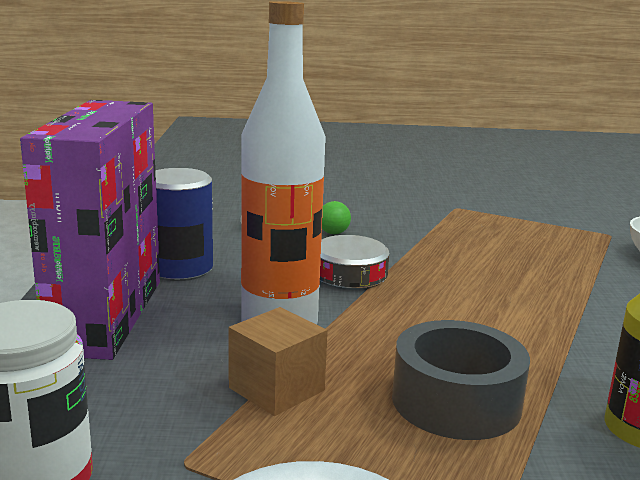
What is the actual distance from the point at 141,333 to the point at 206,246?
149 millimetres

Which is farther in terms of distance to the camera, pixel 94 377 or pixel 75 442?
pixel 94 377

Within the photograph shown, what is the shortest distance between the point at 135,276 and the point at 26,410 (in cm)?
28.2

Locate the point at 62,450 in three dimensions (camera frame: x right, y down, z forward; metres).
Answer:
(-0.161, 0.132, 0.476)

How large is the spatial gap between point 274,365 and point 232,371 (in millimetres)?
57

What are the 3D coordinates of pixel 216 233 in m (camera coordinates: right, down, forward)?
(-0.133, -0.008, 0.976)

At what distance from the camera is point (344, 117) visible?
11.954ft

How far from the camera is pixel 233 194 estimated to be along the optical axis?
113.4 centimetres

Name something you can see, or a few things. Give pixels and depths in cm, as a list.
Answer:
- bottle (282,181): 66.6 cm

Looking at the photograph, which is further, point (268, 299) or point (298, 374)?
point (268, 299)

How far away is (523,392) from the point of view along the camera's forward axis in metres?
0.588

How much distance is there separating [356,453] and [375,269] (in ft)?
0.967

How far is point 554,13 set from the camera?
11.610 ft

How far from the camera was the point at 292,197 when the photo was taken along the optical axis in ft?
2.207

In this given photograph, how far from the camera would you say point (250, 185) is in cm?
68.0

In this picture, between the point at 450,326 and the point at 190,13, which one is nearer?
the point at 450,326

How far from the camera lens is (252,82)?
11.661 feet

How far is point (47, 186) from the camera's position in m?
0.614
